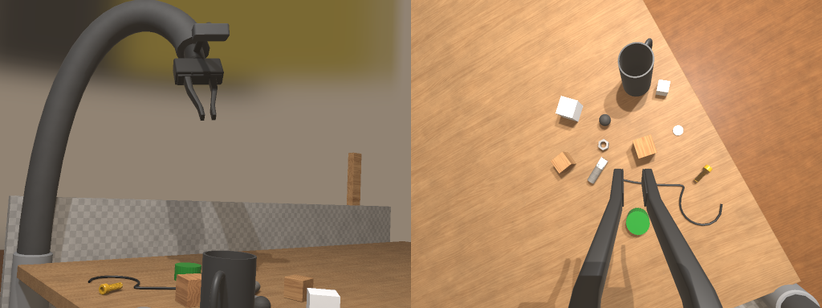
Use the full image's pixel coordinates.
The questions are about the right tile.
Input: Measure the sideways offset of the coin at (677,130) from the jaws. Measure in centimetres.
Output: 13.9cm right
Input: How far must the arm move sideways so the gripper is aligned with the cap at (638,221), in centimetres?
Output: 3.7cm right
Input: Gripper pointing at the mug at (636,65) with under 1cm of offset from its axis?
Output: no
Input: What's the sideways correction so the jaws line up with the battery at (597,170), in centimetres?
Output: 6.4cm left
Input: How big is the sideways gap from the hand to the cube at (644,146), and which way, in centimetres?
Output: 5.1cm right
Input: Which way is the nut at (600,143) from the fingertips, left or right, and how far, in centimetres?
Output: 5.8cm left
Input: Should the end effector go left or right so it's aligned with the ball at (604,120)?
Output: left
